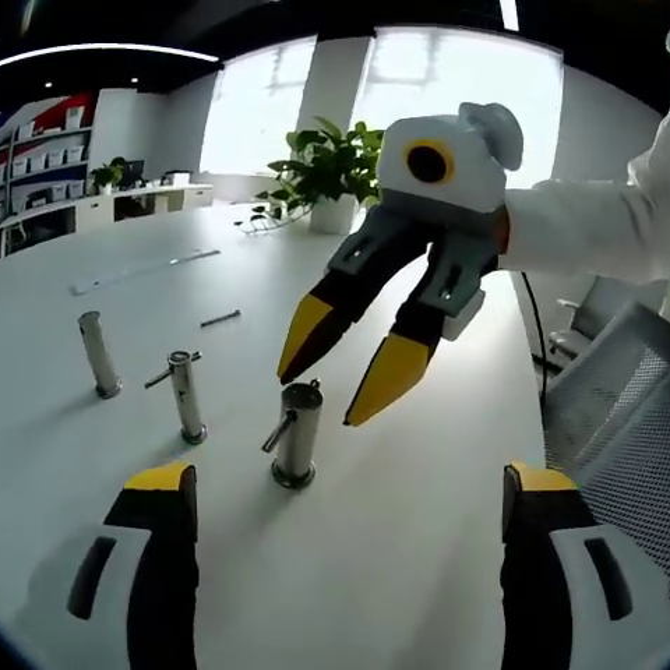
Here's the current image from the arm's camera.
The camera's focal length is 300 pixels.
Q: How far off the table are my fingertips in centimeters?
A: 5.3cm
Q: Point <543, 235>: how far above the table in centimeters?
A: 16.6cm
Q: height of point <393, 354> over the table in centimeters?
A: 8.8cm
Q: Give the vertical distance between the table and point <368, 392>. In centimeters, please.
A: 7.5cm
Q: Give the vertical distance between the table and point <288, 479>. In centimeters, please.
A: 0.0cm
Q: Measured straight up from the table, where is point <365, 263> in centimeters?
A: 11.6cm
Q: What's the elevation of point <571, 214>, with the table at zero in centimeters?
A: 19.5cm
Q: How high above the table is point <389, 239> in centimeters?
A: 13.1cm
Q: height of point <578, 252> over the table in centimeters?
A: 16.7cm
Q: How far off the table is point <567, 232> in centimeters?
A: 17.9cm
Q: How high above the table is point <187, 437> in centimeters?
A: 0.0cm
